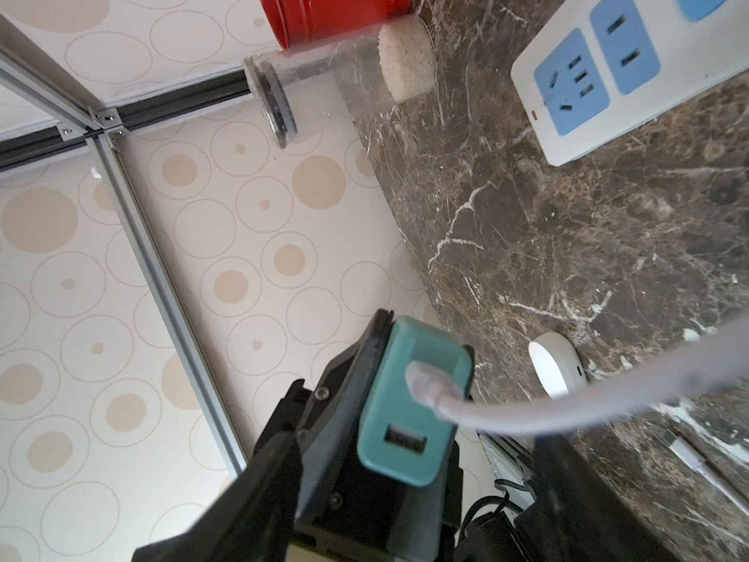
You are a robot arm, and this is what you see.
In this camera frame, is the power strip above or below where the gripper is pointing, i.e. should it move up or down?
up
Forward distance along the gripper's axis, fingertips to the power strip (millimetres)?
68 mm
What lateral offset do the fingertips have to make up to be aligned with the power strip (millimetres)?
right by 89 mm
